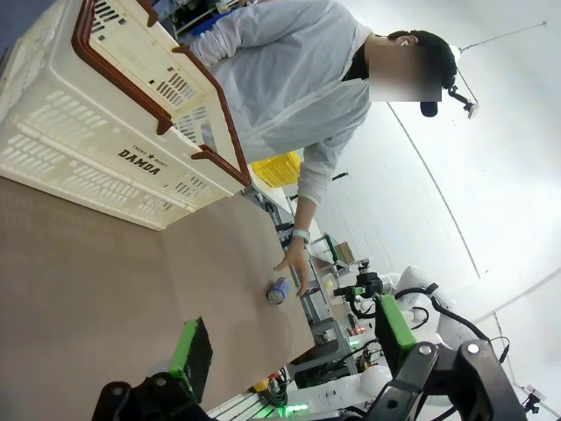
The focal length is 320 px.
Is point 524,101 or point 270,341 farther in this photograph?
point 524,101

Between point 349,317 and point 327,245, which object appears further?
point 327,245

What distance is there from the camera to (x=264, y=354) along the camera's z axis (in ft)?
2.51

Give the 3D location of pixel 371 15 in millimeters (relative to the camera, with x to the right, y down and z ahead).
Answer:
(1518, -3443, 4568)

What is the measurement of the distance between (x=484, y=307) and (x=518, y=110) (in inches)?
114.40

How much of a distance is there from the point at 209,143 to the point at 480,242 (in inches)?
168.77

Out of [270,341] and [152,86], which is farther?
[270,341]

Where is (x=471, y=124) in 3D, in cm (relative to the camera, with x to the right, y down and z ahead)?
(276.5, -133.2, 397.5)

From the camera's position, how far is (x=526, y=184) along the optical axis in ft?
11.54

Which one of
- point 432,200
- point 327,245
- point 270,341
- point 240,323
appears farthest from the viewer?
point 432,200

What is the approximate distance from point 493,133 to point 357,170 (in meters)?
2.17

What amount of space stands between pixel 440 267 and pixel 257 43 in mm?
4034

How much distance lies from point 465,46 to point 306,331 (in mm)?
4985

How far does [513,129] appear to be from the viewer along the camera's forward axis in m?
3.65

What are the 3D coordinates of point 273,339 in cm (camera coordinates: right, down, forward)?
(-2.8, 35.2, 85.5)

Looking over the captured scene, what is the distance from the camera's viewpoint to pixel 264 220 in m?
1.28

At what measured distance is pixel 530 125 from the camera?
3507 mm

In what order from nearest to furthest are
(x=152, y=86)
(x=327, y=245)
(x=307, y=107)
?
1. (x=152, y=86)
2. (x=307, y=107)
3. (x=327, y=245)

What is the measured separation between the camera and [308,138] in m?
1.01

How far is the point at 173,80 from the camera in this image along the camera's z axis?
0.55m

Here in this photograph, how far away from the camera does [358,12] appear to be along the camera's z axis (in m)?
4.67

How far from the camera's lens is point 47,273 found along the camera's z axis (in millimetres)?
306

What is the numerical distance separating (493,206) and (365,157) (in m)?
2.05
